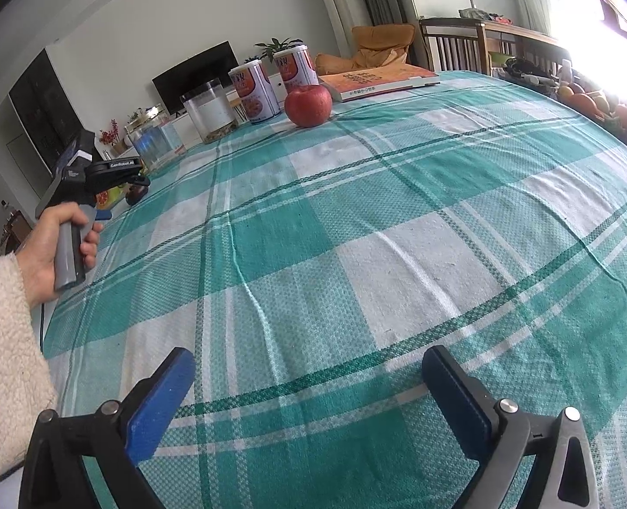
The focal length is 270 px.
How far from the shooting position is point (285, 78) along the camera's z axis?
16.68 inches

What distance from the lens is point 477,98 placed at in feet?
1.032

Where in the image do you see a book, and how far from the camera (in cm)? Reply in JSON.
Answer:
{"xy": [379, 81], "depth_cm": 39.8}

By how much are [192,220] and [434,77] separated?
18.84 inches

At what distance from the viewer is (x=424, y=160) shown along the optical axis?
21.9cm

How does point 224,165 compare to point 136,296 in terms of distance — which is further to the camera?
point 224,165

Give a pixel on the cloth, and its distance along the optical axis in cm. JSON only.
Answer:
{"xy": [390, 234], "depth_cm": 16.8}

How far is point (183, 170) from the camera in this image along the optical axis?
0.399m

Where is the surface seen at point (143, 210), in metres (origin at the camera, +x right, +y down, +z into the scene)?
(-0.253, -0.069, 0.341)

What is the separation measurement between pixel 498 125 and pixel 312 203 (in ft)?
0.842

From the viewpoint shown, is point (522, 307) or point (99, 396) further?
point (99, 396)

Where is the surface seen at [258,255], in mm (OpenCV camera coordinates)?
(-39, 0, 188)

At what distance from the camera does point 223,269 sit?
0.616 feet

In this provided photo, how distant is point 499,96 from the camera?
317mm

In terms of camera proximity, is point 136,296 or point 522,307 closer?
point 522,307

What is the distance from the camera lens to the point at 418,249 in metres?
0.153

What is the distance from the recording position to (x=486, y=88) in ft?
1.160

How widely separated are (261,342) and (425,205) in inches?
5.59

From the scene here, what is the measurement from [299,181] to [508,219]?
180 mm
